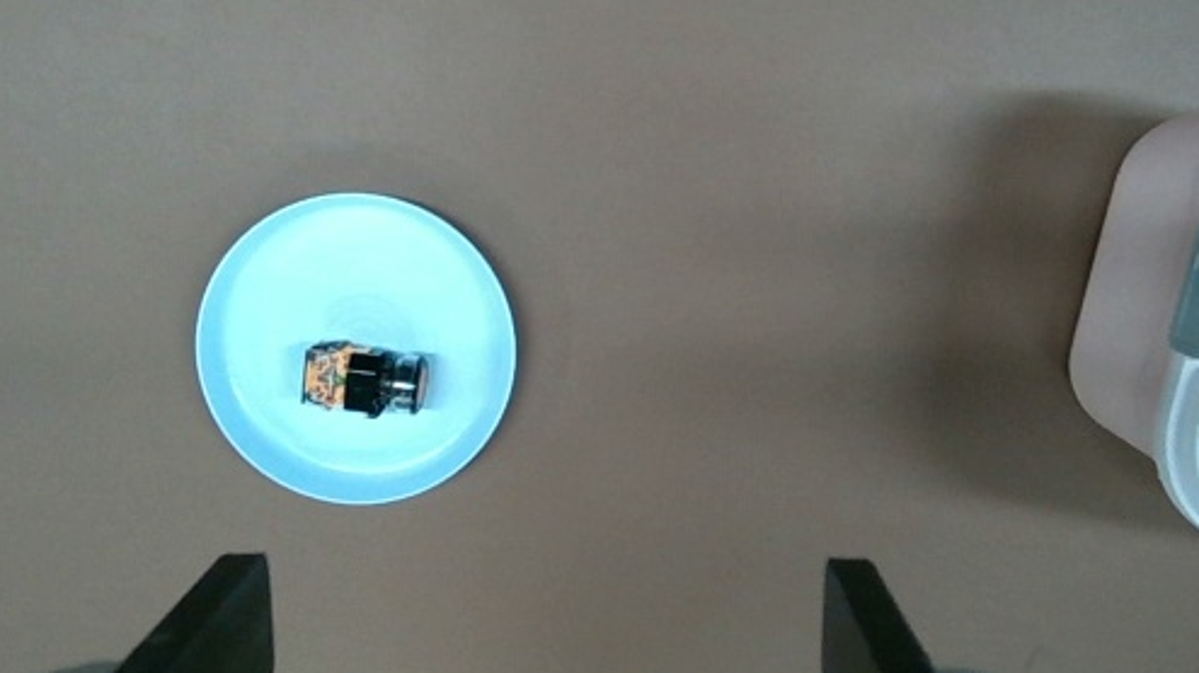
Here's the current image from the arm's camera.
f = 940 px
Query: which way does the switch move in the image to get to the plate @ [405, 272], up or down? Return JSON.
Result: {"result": "up"}
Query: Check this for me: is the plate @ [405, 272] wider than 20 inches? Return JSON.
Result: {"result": false}
